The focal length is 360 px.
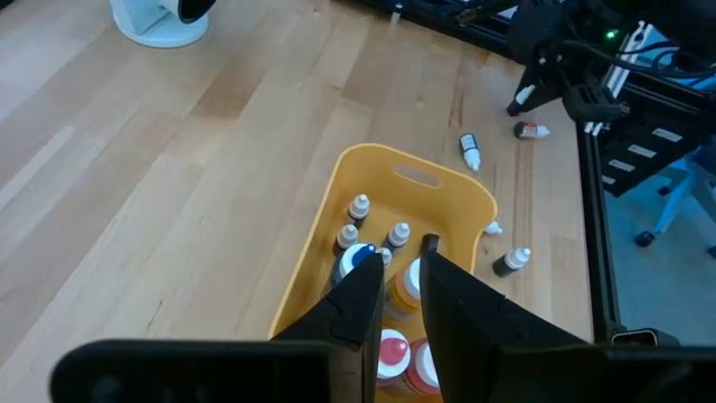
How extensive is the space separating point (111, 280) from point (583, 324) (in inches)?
17.44

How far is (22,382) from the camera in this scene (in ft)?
0.820

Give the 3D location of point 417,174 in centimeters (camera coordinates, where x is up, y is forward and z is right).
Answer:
(2.9, 33.5, 5.2)

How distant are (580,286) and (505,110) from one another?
25.2 cm

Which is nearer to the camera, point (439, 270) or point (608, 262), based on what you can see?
point (439, 270)

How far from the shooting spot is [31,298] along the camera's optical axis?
0.901 ft

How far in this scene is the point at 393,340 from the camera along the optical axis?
216 mm

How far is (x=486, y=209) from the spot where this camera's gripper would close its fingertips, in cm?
23.4

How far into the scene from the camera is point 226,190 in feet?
1.166

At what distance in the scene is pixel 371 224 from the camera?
14.40 inches

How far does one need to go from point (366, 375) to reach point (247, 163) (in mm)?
336

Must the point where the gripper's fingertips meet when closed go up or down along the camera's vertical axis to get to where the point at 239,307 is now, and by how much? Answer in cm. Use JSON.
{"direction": "down", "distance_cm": 6.7}

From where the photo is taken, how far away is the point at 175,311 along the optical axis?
0.292 metres

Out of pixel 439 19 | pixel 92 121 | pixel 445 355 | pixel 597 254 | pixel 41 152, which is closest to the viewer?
pixel 445 355

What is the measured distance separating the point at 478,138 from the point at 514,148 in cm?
5.0

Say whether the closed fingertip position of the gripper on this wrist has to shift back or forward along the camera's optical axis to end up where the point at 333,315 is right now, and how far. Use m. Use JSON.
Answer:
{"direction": "back", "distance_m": 0.044}

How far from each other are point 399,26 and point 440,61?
0.282ft

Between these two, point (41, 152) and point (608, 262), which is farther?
point (608, 262)

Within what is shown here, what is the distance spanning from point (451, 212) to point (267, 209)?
0.587 ft

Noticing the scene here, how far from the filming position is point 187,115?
1.273 feet

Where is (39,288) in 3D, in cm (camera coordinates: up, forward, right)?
(-6.5, 27.9, -25.0)

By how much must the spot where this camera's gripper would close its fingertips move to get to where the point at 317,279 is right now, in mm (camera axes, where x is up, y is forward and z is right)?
(-47, 216, -50)

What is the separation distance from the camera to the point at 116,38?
0.418m

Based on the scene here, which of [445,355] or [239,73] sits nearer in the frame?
[445,355]

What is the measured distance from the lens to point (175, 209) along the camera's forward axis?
1.097 ft

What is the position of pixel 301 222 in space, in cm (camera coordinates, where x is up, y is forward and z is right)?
(-1.7, 35.6, -5.9)

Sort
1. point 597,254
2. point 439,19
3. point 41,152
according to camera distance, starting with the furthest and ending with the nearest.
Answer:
1. point 439,19
2. point 597,254
3. point 41,152
